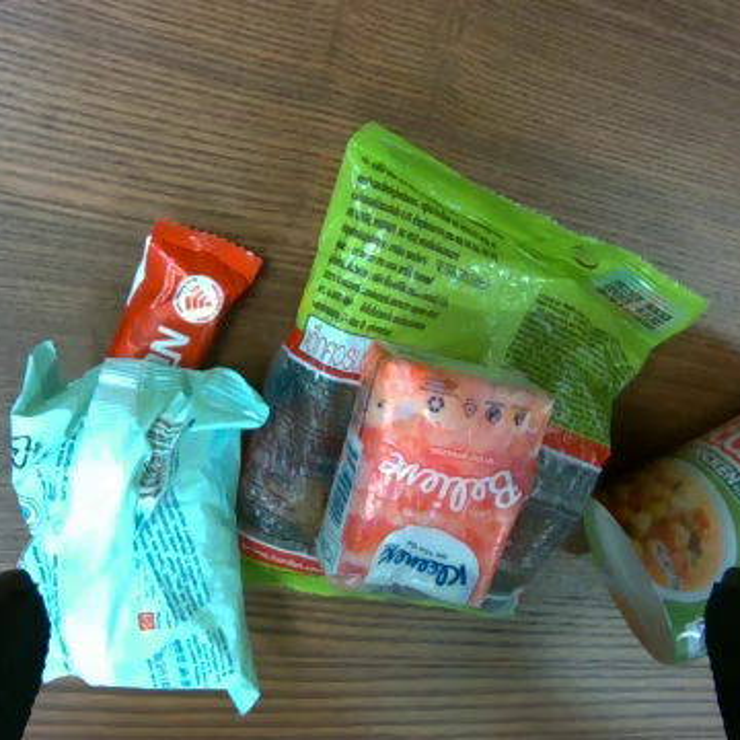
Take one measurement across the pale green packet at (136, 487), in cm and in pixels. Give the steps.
Physical span ≈ 9.9 cm
Edge pixels: (130, 688), (140, 361)
Apparent span = √((140 − 130)² + (688 − 361)²) = 327 px
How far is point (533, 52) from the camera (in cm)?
22.3
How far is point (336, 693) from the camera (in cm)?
28.3
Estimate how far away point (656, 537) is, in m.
0.237
